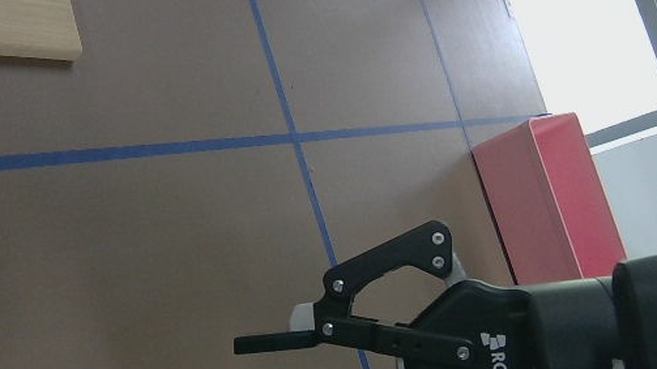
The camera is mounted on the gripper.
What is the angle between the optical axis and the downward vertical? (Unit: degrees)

About 52°.

